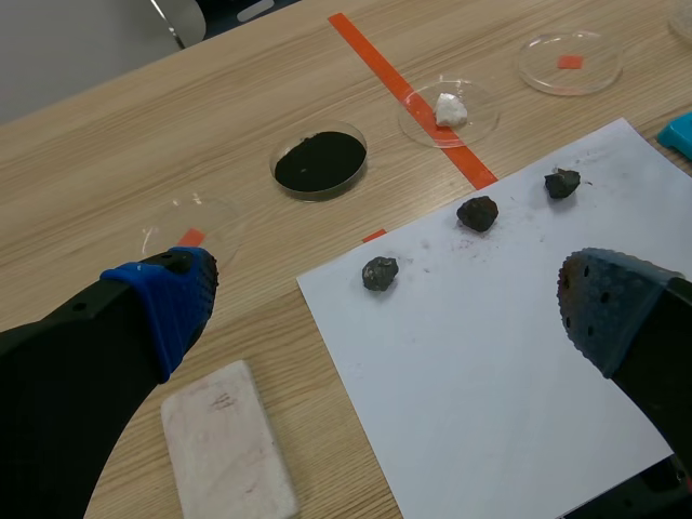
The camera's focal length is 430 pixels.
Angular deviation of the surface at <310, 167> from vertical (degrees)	88
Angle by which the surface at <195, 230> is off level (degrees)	0
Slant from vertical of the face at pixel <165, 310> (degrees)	1
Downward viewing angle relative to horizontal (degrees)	56
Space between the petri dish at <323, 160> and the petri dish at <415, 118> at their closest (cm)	3.6
